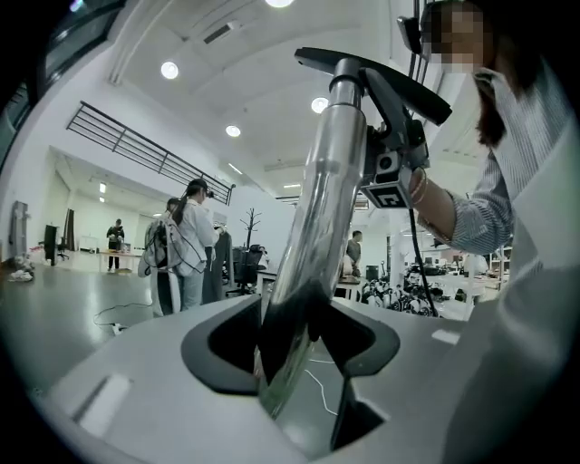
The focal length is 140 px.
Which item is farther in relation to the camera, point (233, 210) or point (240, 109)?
point (233, 210)

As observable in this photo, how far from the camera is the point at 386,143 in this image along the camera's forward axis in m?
0.15

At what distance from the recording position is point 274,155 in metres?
6.45

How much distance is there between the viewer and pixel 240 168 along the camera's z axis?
6.87m

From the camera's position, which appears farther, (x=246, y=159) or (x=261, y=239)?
(x=246, y=159)

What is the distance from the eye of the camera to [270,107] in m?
3.83

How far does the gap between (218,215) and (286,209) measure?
116.08 inches

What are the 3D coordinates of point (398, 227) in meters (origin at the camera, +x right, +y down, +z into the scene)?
(2.423, -0.041, 2.586)

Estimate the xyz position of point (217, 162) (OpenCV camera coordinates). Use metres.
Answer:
(-3.270, -3.031, 5.384)

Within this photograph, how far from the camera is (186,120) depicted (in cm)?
352.9

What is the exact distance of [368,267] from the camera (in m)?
5.88

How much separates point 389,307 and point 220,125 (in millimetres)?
7219

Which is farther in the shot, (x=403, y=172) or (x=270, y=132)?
(x=270, y=132)

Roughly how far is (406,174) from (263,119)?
19.666 feet

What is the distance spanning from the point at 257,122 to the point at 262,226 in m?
4.07

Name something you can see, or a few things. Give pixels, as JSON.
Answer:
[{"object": "chrome wand", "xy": [316, 208]}, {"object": "nozzle", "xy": [381, 76]}]

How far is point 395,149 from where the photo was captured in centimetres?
14.2

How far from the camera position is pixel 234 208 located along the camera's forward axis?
554.1 centimetres
